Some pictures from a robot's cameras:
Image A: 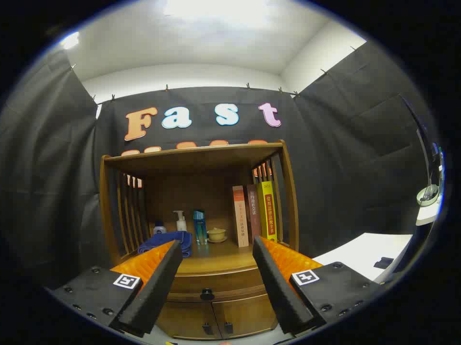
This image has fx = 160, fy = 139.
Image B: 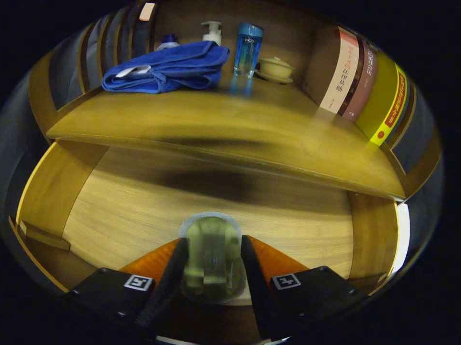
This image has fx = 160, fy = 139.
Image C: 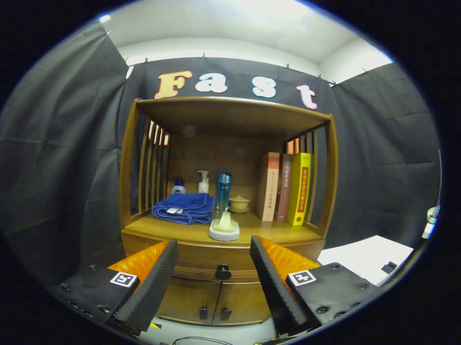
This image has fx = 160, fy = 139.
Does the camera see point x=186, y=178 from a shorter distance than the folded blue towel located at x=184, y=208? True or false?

False.

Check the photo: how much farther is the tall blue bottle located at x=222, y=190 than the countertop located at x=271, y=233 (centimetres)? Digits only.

23.8

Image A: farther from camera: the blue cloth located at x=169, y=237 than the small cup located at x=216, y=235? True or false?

False.

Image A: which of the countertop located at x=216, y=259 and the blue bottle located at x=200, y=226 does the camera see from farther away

blue bottle

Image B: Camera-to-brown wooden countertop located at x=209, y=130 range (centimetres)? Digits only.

12.6

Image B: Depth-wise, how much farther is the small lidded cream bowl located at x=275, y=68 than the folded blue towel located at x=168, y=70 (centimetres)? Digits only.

10.8

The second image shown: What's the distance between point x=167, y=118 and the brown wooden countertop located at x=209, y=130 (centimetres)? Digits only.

4.3

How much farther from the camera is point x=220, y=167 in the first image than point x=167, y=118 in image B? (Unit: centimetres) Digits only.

57.0

